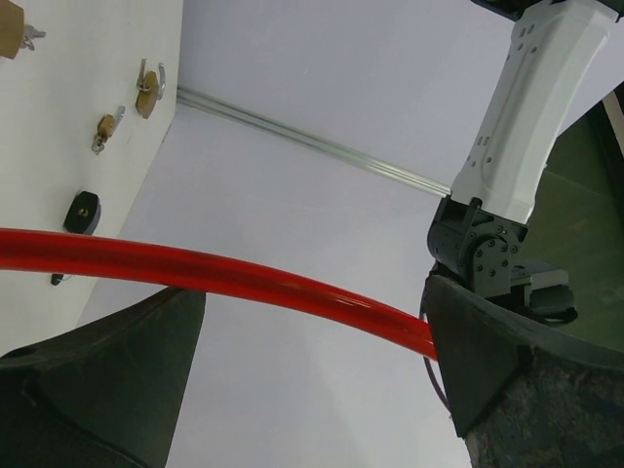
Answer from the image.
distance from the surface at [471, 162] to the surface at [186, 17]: 0.732 metres
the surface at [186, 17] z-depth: 0.804 metres
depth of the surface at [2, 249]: 0.105 metres
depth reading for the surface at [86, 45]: 0.400 metres
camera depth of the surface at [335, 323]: 0.842 metres
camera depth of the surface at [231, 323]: 0.768 metres
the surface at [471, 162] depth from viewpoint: 0.359 metres
